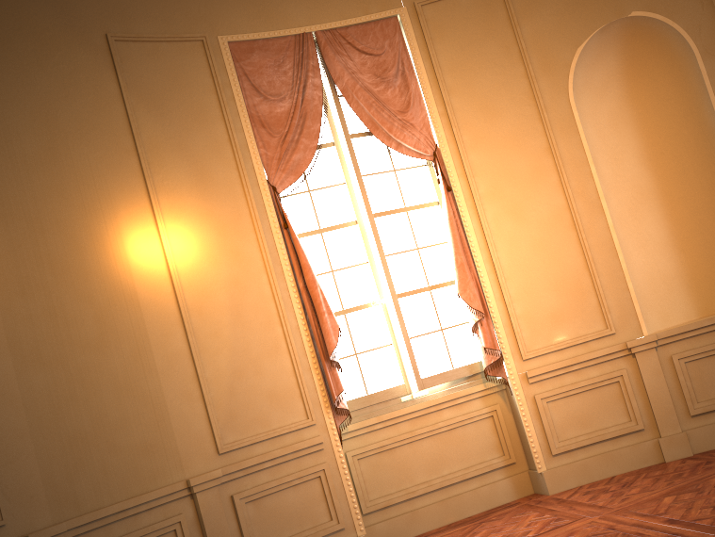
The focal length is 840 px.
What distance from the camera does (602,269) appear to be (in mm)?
5939

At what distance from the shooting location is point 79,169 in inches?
207

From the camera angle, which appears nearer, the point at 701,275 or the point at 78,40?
the point at 78,40

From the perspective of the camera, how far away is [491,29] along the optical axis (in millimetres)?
6260

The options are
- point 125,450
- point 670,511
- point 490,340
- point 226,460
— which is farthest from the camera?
point 490,340

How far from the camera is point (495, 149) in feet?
20.2

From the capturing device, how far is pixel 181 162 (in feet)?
18.7

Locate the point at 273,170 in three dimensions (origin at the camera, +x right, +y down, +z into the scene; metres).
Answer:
(-0.58, -0.69, 5.96)

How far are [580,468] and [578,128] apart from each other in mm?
2468

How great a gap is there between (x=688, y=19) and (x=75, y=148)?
4172 millimetres

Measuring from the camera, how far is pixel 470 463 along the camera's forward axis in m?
6.06

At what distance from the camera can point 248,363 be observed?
5.54 metres

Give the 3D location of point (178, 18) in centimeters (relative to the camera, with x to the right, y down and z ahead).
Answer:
(-123, -173, 596)

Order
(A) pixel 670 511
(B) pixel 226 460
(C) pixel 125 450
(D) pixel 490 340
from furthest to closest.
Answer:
(D) pixel 490 340
(B) pixel 226 460
(C) pixel 125 450
(A) pixel 670 511

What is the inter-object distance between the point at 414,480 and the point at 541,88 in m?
3.03

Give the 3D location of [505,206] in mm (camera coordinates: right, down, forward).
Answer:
(1092, -456, 6113)

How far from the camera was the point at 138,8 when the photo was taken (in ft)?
19.1

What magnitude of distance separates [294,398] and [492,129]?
245 centimetres

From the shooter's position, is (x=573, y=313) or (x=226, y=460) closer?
(x=226, y=460)

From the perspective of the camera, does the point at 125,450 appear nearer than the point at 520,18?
Yes

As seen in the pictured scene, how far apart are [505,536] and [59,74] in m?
3.94

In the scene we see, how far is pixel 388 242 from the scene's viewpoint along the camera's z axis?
617 cm

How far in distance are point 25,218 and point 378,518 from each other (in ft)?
9.92
